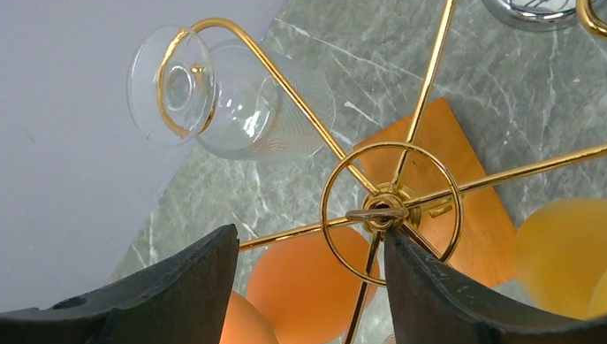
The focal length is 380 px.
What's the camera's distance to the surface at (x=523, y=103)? Approx. 410 mm
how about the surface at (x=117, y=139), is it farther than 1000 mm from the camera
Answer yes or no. No
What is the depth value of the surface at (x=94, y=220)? Approx. 549 mm
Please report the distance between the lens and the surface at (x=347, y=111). Approx. 491 mm
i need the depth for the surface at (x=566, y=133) Approx. 391 mm
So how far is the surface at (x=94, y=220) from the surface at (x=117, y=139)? Approx. 140 mm
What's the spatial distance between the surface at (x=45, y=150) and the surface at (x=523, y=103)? Approx. 527 mm
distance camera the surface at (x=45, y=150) Approx. 430 mm
